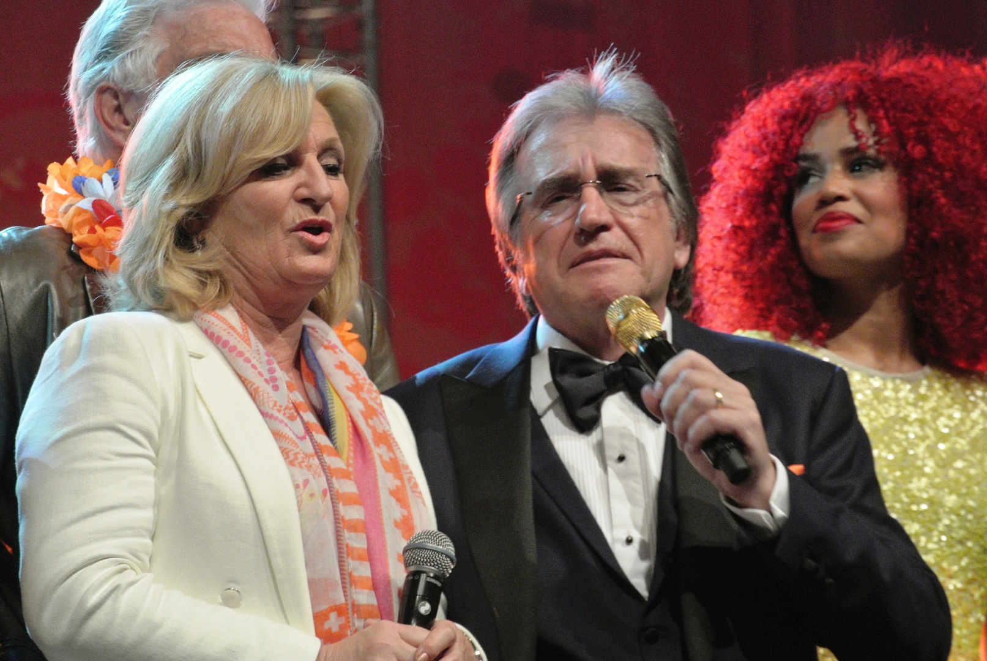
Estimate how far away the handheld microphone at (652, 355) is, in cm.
720.0
